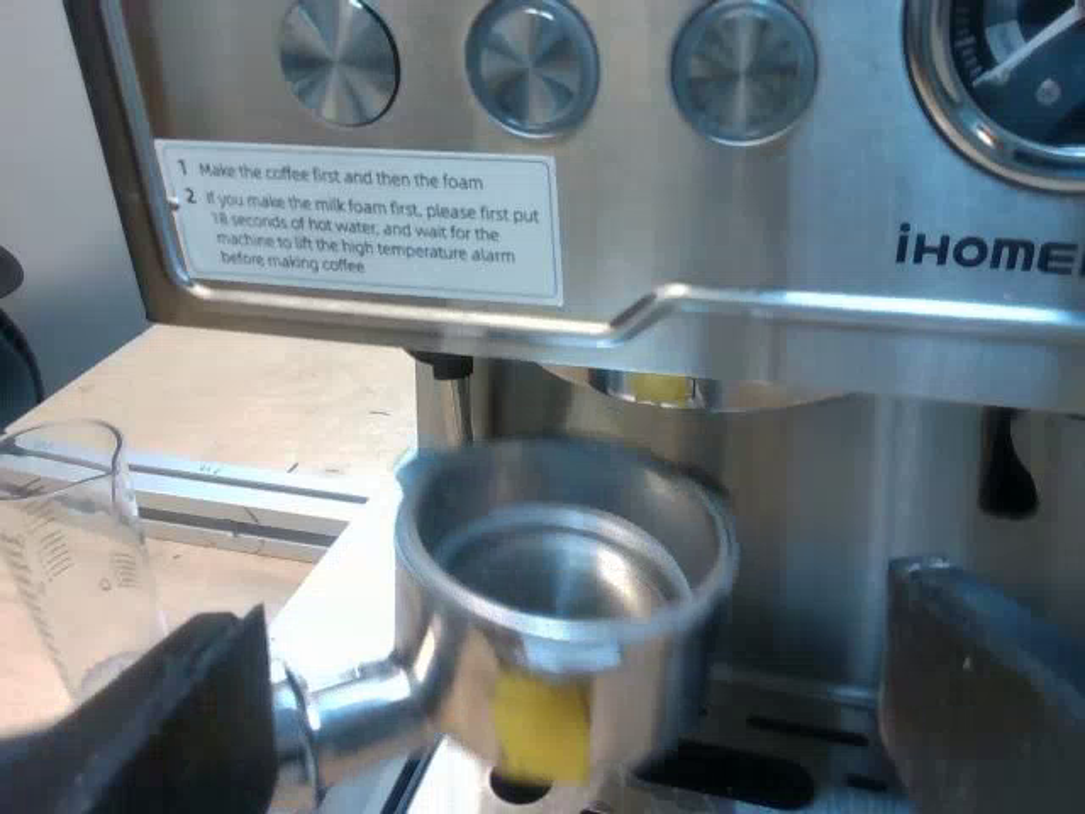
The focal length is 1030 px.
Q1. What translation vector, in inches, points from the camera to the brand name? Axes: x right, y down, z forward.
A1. (2.0, -1.0, 5.9)

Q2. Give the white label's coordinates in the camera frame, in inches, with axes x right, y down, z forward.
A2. (-1.1, -1.3, 6.7)

